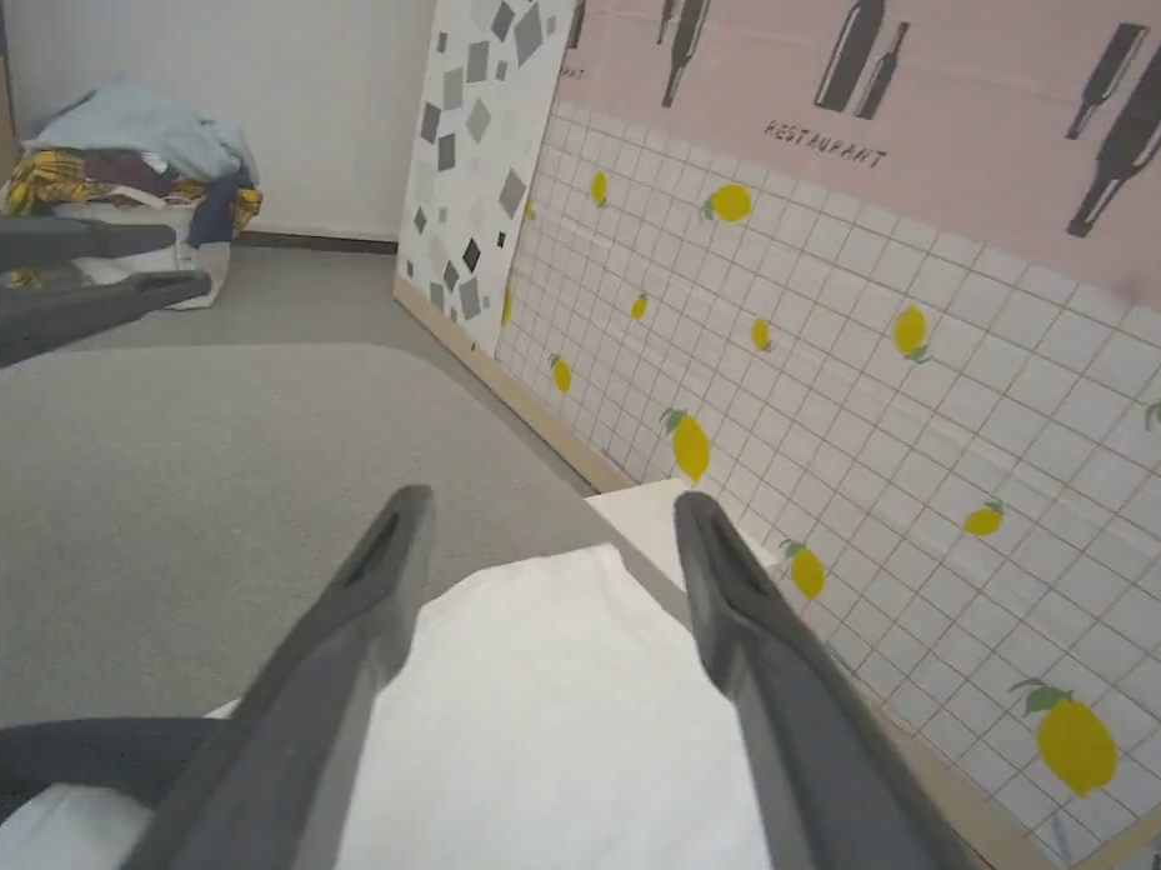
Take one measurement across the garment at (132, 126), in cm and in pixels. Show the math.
Actual span: about 46.4 cm
Edge pixels: (57, 113), (248, 147)
Span in the image = sqrt((248 - 57)^2 + (147 - 113)^2) = 194 px
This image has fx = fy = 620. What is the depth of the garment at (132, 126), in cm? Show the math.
Distance from the camera = focal length * actual span / span in the image = 620 * 46.4 / 194 = 148.3 cm
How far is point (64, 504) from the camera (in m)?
0.349
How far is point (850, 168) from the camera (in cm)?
77.7
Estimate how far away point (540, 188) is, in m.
1.259
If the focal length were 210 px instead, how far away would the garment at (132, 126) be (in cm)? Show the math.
Distance from the camera = focal length * actual span / span in the image = 210 * 46.4 / 194 = 50.2 cm
